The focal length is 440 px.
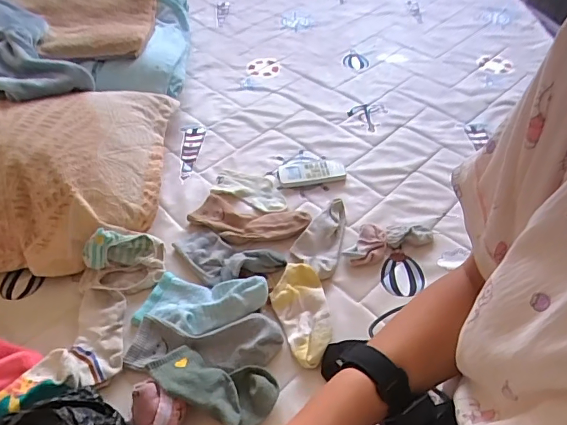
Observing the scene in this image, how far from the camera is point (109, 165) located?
0.741 metres

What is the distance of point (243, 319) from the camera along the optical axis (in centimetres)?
62.4

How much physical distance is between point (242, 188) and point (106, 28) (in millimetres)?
528

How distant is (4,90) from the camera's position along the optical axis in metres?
0.780

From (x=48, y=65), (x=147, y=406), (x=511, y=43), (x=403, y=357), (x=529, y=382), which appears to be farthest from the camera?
(x=511, y=43)

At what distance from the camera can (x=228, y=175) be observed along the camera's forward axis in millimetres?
869

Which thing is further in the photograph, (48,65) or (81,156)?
(48,65)

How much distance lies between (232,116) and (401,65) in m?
0.490

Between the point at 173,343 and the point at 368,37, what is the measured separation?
1.043 metres

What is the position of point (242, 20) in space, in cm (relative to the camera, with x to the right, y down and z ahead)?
(-12.9, -61.0, 140.3)

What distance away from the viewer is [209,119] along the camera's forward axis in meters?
1.001

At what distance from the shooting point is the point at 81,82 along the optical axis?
0.840 meters

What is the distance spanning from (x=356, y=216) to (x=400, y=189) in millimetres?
113

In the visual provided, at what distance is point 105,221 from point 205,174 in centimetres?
24.5

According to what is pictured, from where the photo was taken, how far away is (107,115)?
80.6cm

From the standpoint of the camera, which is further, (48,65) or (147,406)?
(48,65)

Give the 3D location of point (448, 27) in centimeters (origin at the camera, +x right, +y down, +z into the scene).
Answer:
(50.2, -56.3, 134.4)

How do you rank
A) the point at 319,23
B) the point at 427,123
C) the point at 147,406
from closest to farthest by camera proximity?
the point at 147,406
the point at 427,123
the point at 319,23

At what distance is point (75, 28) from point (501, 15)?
1.207 m

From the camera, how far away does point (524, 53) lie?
1186mm

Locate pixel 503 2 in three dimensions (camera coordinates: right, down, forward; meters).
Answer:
(0.697, -0.664, 1.399)

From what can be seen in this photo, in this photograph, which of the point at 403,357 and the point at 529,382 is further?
the point at 403,357

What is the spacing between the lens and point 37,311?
2.209ft
